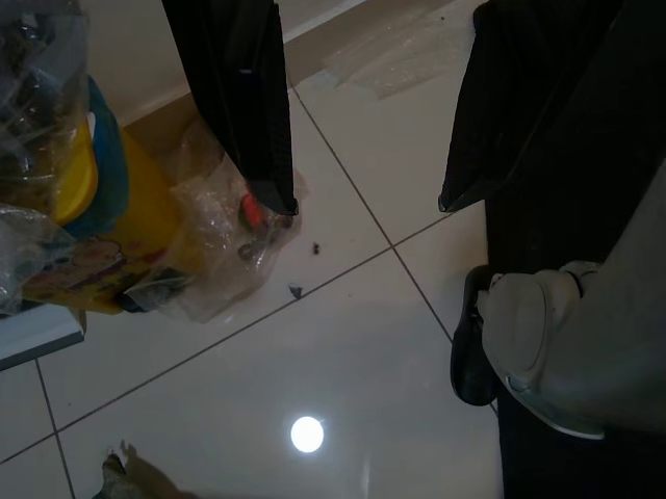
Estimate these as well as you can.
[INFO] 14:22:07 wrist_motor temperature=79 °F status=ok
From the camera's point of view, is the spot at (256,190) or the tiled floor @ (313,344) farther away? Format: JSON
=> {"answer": "tiled floor @ (313,344)"}
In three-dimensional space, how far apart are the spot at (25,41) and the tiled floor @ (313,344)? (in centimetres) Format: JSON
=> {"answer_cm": 44.0}
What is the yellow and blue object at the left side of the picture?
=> A yellow container with a blue upper part
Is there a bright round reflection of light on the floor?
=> Yes, a bright round spot of light is reflected on the floor.
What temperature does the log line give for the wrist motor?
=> The log gives the wrist motor temperature as 79 °F.
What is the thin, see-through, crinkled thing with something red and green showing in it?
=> A clear plastic bag
